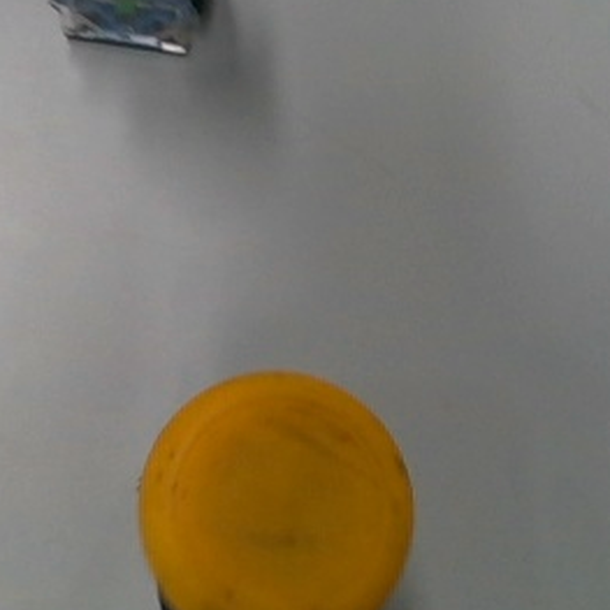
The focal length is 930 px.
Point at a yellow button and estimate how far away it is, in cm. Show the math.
Position in the image: (277, 511)
Opposite edges: (138, 513), (414, 513)
Size in pixels = 414 − 138 = 276 px
Actual size ≈ 3.6 cm
Depth = focal length × actual size ÷ size in pixels = 930 × 3.6 ÷ 276 = 12.1 cm
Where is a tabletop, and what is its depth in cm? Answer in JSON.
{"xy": [608, 126], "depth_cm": 23.3}
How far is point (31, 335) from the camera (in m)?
0.204
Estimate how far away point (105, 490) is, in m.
0.193
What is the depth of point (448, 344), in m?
0.210
